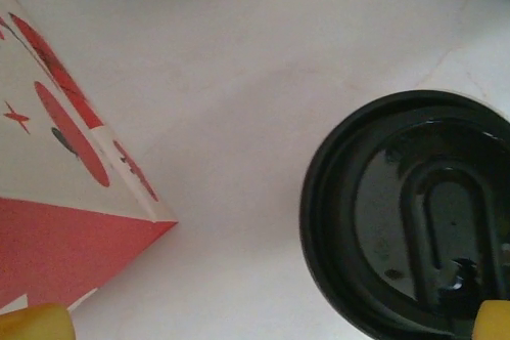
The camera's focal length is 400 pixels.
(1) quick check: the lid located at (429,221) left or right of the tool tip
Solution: Right
